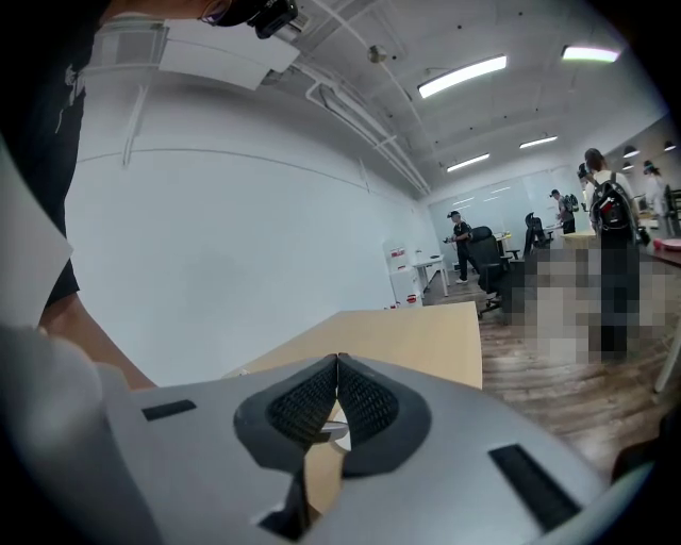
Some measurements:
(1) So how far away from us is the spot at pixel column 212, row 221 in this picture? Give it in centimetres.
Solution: 71.2 centimeters
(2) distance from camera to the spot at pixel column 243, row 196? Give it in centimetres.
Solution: 85.6 centimeters
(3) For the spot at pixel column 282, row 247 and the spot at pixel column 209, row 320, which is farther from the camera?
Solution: The spot at pixel column 282, row 247
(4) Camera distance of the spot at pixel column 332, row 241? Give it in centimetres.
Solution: 140.0 centimeters
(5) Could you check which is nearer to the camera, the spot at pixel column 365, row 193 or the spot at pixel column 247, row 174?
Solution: The spot at pixel column 247, row 174
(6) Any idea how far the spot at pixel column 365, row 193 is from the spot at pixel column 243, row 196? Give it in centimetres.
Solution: 164.8 centimeters
